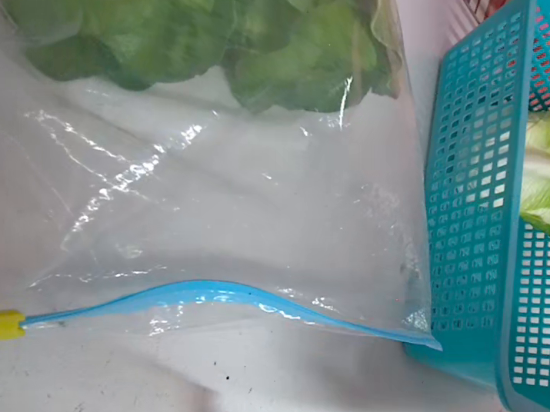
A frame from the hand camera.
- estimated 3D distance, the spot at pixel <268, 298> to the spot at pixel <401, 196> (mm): 177
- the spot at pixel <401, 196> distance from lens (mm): 422
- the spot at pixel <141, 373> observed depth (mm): 254
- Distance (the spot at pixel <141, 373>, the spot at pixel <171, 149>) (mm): 104
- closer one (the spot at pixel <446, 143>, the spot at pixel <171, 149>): spot at pixel <171, 149>
